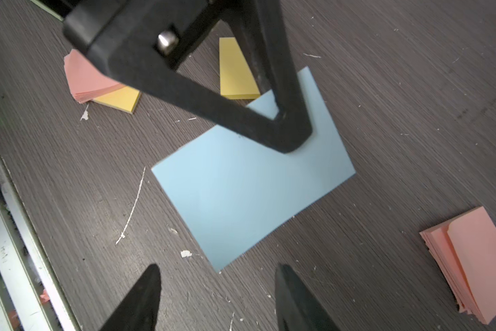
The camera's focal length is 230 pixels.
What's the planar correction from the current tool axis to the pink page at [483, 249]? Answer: Right: 258 millimetres / down: 100 millimetres.
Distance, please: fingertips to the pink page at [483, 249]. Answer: About 294 millimetres.
